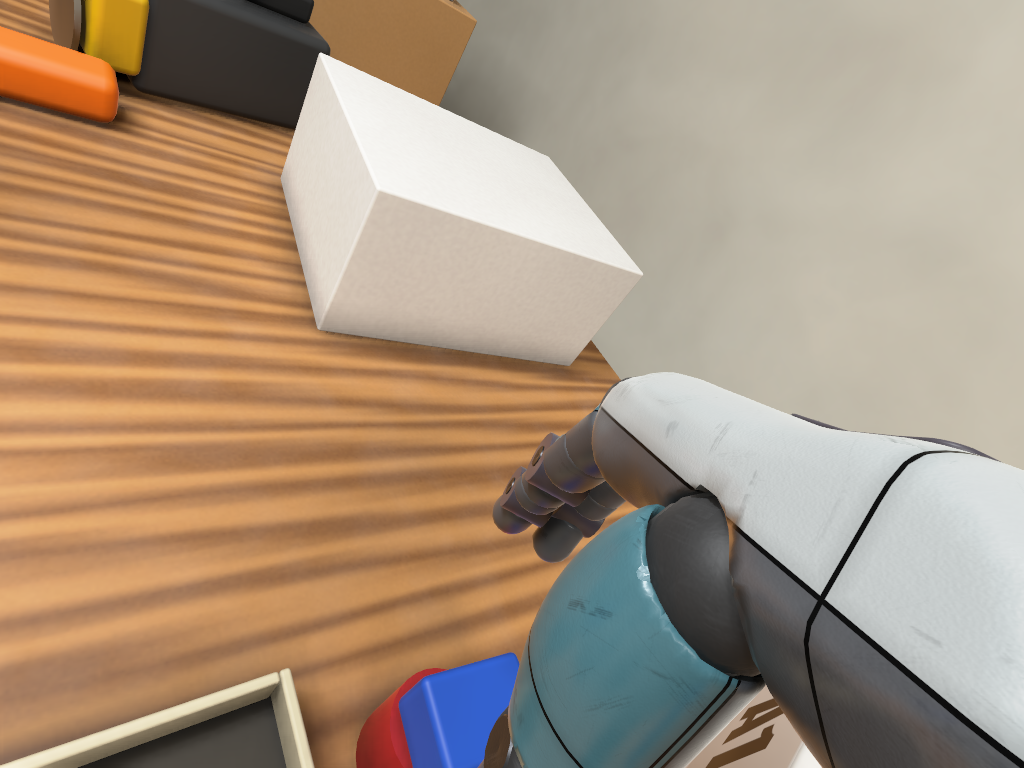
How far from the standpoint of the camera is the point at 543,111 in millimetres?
1330

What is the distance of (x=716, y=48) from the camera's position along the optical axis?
1002 mm

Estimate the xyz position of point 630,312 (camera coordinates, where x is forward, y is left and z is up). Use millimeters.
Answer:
(1139, -247, 149)

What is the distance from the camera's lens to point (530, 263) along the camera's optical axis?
565mm

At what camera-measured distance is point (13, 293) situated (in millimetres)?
390

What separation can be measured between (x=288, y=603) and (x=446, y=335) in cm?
32.8

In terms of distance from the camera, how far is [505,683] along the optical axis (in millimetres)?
286

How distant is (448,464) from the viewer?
0.495 m

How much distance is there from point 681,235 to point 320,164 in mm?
721

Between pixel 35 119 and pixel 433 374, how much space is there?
453 millimetres

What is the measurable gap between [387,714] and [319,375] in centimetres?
29.2

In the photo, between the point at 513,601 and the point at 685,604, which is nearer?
the point at 685,604

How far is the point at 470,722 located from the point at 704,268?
36.40 inches

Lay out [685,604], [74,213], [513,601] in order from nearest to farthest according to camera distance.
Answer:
[685,604], [513,601], [74,213]

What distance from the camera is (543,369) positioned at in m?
0.697

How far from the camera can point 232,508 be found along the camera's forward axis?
364 mm

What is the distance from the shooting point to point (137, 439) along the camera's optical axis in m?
0.363

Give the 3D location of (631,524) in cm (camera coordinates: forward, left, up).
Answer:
(10.0, -2.2, -2.6)

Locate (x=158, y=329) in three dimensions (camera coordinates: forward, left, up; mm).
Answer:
(433, 280, 43)

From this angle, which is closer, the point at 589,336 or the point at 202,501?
the point at 202,501

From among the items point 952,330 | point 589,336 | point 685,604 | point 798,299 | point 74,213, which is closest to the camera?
point 685,604

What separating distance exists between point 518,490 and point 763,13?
1077mm

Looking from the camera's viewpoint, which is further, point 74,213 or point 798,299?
point 798,299
